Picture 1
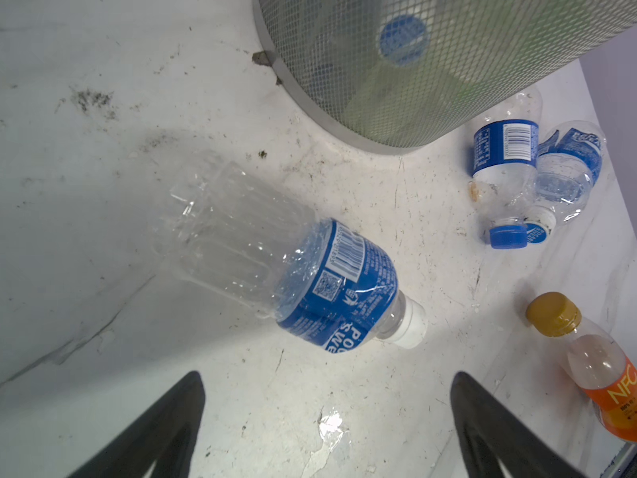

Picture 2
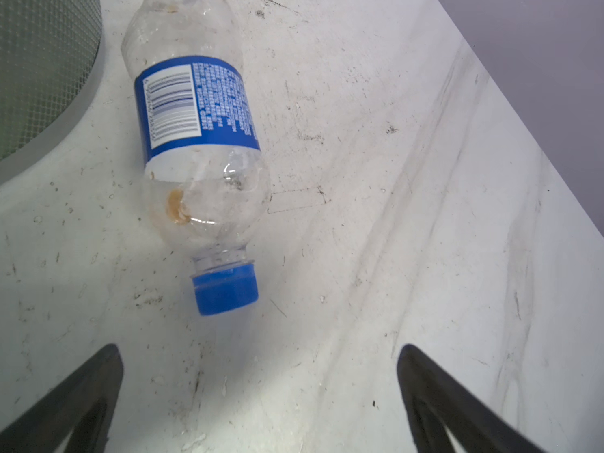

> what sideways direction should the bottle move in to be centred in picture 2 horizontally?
right
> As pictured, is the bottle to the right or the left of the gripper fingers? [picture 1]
right
